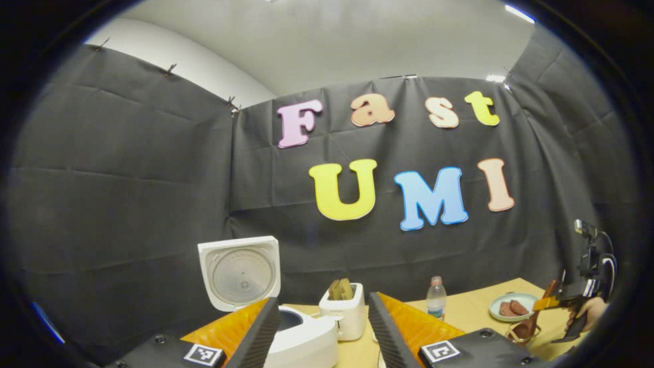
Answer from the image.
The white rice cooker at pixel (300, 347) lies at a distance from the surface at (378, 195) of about 847 millimeters.
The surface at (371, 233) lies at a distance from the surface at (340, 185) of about 322 millimeters.
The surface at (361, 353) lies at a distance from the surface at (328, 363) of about 155 millimeters.
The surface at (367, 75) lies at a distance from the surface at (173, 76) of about 2650 millimeters.
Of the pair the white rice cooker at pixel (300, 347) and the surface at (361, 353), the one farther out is the surface at (361, 353).
